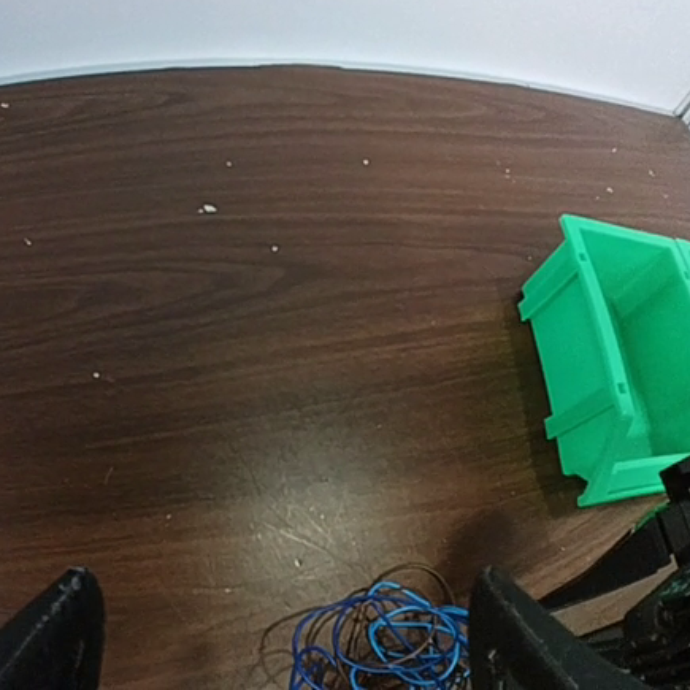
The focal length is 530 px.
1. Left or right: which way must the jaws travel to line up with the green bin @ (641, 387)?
right
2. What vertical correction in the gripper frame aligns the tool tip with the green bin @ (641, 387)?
down: 10.4 cm
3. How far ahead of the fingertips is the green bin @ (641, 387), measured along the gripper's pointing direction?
24.1 cm
